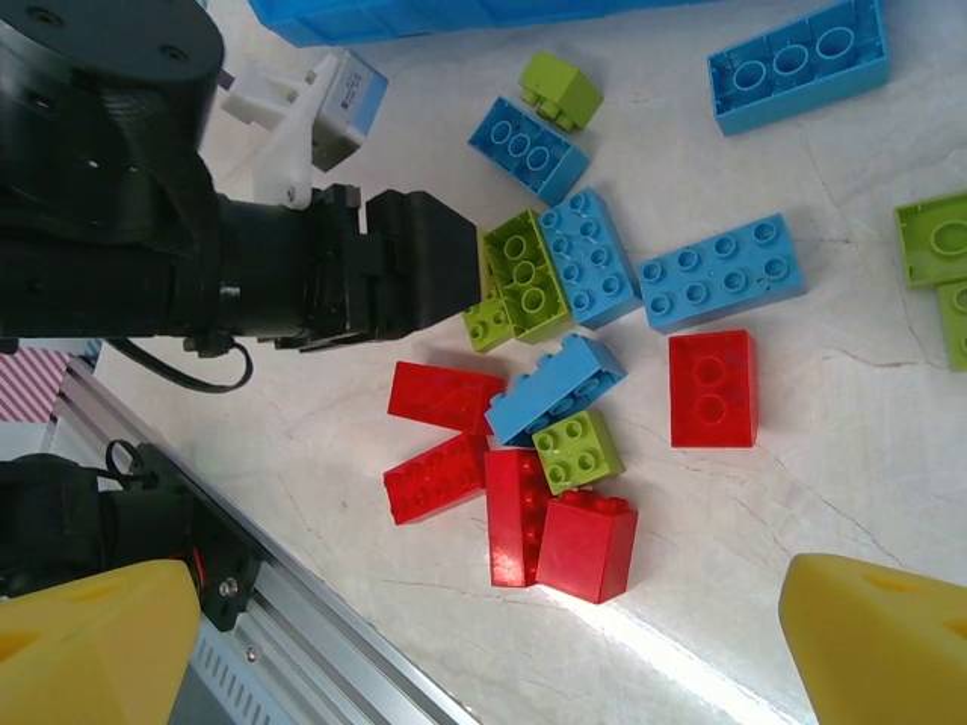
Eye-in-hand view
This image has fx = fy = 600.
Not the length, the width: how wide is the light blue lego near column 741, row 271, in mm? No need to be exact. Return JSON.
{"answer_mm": 33}

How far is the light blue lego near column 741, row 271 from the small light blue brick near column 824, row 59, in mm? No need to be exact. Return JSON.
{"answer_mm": 90}

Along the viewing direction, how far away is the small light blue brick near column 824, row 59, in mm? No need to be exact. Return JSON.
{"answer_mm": 238}

